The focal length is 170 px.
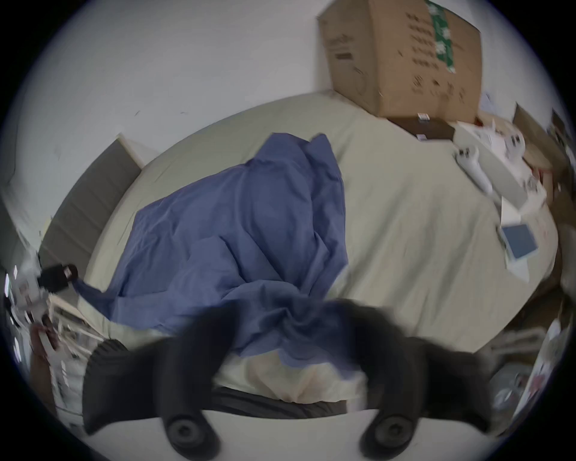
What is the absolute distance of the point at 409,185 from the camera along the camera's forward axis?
0.237 meters

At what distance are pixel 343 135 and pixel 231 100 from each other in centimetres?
85.6

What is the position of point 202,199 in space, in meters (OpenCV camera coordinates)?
(-0.187, -0.068, 0.339)

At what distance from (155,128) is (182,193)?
3.337ft

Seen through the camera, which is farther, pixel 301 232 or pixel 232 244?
pixel 232 244

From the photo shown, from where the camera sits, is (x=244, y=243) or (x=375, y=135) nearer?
(x=244, y=243)

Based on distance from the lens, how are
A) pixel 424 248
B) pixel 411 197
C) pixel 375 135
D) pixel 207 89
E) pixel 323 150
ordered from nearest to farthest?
pixel 424 248
pixel 411 197
pixel 323 150
pixel 375 135
pixel 207 89

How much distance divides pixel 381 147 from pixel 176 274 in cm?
47.3

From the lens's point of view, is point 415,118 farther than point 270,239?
Yes

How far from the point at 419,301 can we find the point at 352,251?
10.5 centimetres

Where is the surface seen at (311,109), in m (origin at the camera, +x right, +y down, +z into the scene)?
(0.090, -0.452, 0.532)

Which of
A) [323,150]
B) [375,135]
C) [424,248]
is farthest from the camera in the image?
[375,135]

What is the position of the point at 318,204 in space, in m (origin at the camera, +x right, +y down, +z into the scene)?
(0.044, -0.038, 0.241)

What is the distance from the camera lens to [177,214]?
344 millimetres

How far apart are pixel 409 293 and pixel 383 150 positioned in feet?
0.975

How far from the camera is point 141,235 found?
34.7 cm

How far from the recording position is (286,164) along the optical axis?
276 millimetres

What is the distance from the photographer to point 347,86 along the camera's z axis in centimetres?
56.2

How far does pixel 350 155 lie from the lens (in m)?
0.315

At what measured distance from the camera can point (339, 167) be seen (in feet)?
0.982

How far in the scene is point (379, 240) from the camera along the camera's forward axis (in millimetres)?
201

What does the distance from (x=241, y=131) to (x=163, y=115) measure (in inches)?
32.01

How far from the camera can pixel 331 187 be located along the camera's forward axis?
251 millimetres
